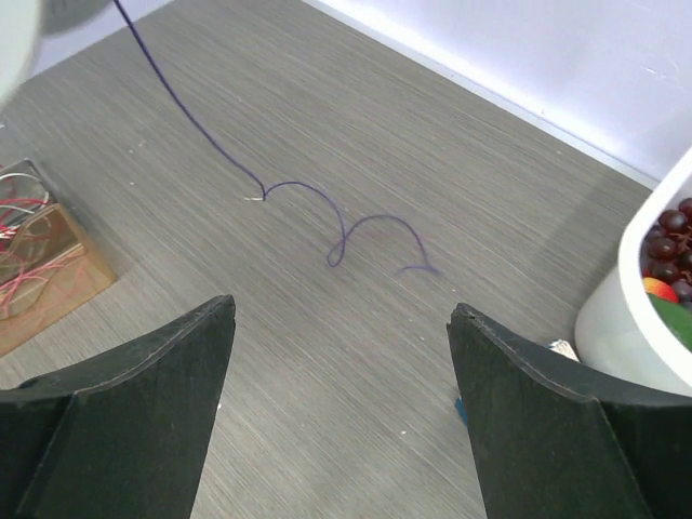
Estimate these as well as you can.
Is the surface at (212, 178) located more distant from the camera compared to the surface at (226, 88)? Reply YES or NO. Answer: NO
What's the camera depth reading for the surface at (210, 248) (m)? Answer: 0.48
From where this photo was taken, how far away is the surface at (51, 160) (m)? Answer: 0.55
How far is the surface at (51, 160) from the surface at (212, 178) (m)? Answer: 0.22
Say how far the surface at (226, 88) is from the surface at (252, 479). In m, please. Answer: 0.51
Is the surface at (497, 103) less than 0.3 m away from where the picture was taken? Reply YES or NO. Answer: NO
